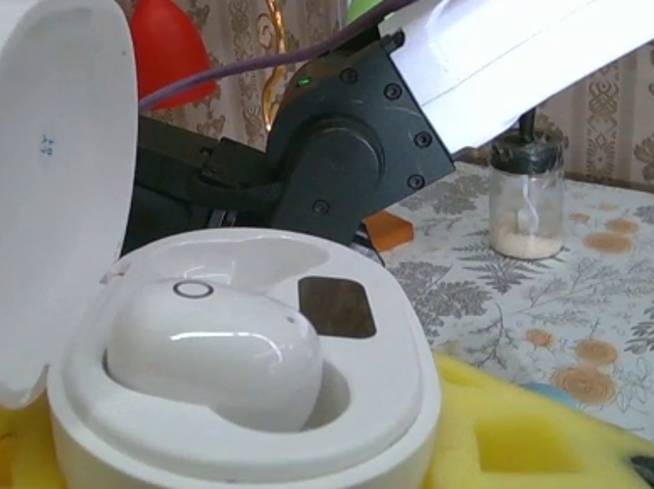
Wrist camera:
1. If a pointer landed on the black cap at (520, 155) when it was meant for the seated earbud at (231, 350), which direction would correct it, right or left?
Left.
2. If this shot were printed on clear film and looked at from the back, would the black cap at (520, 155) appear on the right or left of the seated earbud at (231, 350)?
Left.
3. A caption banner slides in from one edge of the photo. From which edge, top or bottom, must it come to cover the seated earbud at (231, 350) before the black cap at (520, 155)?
Bottom.
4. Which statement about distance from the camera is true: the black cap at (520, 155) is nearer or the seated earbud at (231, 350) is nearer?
The seated earbud is nearer.
